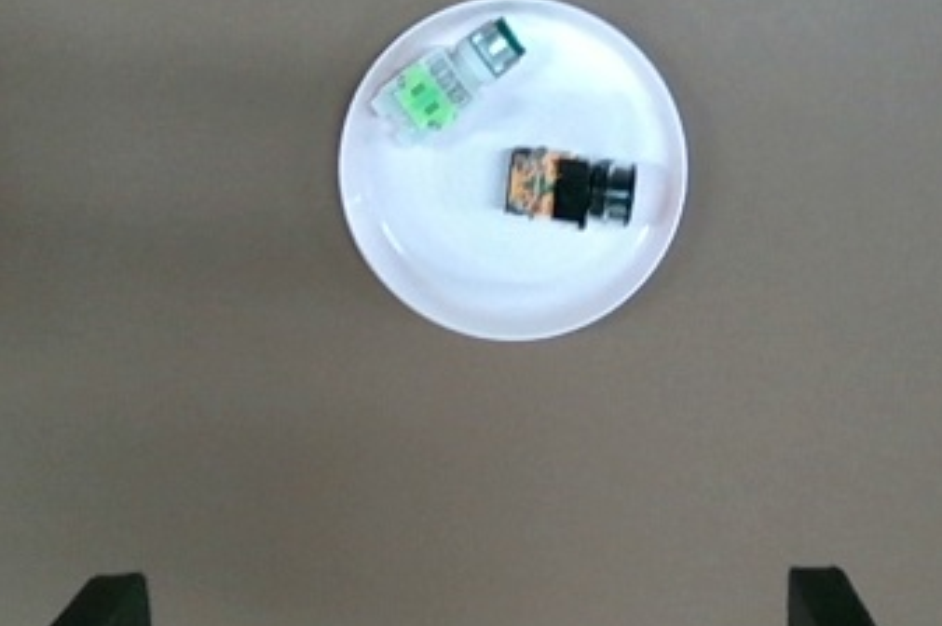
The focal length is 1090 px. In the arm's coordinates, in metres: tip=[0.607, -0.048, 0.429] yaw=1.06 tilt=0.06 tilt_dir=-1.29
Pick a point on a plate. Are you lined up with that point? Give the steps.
Plate: pixel (493, 275)
Going straight down, the gripper lands at: (545, 187)
Offset right in the picture ~ -0.030 m
Offset up in the picture ~ -0.052 m
Picture right, in the arm's axes = (cos(yaw), sin(yaw)) = (cos(1.06), sin(1.06)) = (0.489, 0.872)
Picture up, in the arm's axes = (-sin(yaw), cos(yaw)) = (-0.872, 0.489)
Move = offset right * picture right + offset up * picture up = -0.030 * (0.489, 0.872) + (-0.052) * (-0.872, 0.489) = (0.031, -0.052) m
New position = tip + move = (0.607, -0.048) + (0.031, -0.052) = (0.638, -0.100) m
Distance to move = sqrt(0.031**2 + (-0.052)**2) = 0.061 m
Lined up (within 0.02 m)? 0.061 >= 0.02, so no
